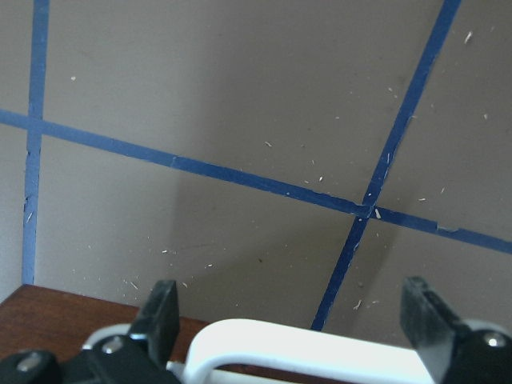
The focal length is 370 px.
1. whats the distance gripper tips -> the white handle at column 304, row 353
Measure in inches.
About 1.2 inches straight-line.
